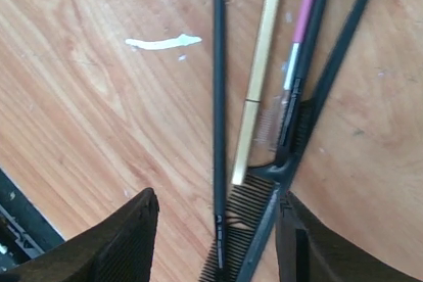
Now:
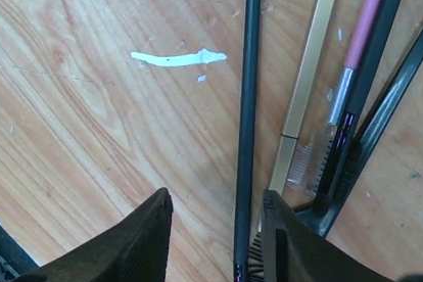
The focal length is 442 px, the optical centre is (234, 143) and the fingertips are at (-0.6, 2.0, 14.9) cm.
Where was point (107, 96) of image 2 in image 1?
[108, 76]
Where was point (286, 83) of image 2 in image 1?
[248, 58]
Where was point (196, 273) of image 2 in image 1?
[184, 227]
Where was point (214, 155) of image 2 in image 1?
[193, 121]
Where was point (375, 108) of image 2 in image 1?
[320, 76]
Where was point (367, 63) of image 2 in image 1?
[308, 38]
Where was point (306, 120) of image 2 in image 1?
[266, 87]
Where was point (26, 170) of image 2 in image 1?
[42, 141]
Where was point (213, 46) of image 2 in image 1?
[189, 31]
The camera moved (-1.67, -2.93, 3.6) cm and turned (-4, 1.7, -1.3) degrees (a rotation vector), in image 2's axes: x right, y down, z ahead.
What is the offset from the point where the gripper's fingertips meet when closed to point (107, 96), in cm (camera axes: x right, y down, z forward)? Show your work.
Match in image 1: (108, 76)
Lens distortion: small
With the camera's turn undone = (108, 76) rotated by (4, -1.7, 1.3) degrees = (94, 40)
Parallax in y = 40 - 96 = -56 px
Pixels from centre = 40 - 143 = -103 px
Depth = (focal length × move down - pixels from centre × move ahead) / parallax = (442 × (-2.93) - (-103) × 3.6) / (-56) = (-1295.06 - (-370.8)) / (-56) = -924.26 / (-56) = 16.5 cm
Right of the camera = (x - centre x) × depth / focal length = (107 - 234) × 16.5 / 442 = -4.7 cm
Down from the camera = (y - centre y) × depth / focal length = (96 - 143) × 16.5 / 442 = -1.8 cm
From the fingertips = (right, down, depth) - fingertips = (-4.7, -1.8, 16.5) - (-0.6, 2.0, 14.9) = (-4.1, -3.8, 1.6) cm
If I closed now, would that point be between the fingertips? no
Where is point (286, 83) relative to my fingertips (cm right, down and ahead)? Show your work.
Match in image 1: (248, 58)
Lens distortion: small
With the camera's turn undone = (248, 58) rotated by (4, -1.7, 1.3) degrees = (237, 26)
Parallax in y = 26 - 83 = -57 px
Pixels from centre = 26 - 143 = -117 px
Depth = (focal length × move down - pixels from centre × move ahead) / parallax = (442 × (-2.93) - (-117) × 3.6) / (-57) = (-1295.06 - (-421.2)) / (-57) = -873.86 / (-57) = 15.3 cm
Right of the camera = (x - centre x) × depth / focal length = (286 - 234) × 15.3 / 442 = 1.8 cm
Down from the camera = (y - centre y) × depth / focal length = (83 - 143) × 15.3 / 442 = -2.1 cm
From the fingertips = (right, down, depth) - fingertips = (1.8, -2.1, 15.3) - (-0.6, 2.0, 14.9) = (2.4, -4.1, 0.4) cm
If I closed now, would that point be between the fingertips? no
